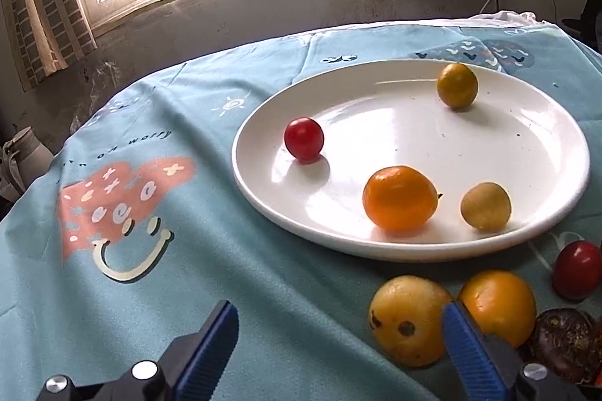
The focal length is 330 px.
Compared with panning right, does panning the camera left carry more or less chance of the orange fruit at (400, 198) blocking the middle of the view?
Less.

After rotating the picture half a turn, is the tomato at (304, 135) on the left or right of the orange fruit at (400, 198)?
Right.

